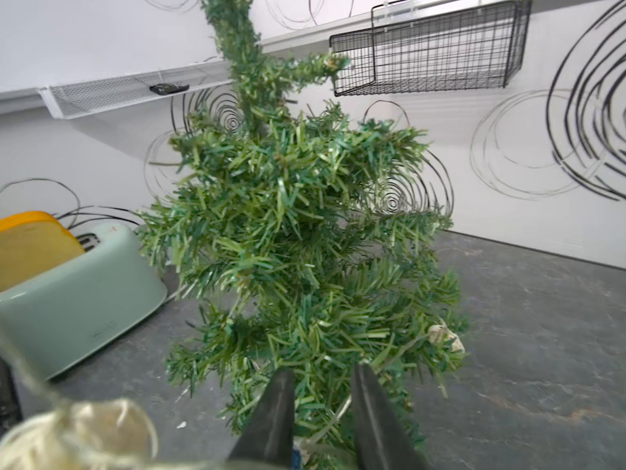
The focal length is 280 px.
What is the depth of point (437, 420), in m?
0.330
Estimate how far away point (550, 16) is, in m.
0.428
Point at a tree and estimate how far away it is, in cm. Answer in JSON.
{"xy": [303, 318], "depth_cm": 14.2}
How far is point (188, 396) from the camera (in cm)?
40.1
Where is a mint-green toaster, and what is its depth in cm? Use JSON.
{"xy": [69, 309], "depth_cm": 43.6}
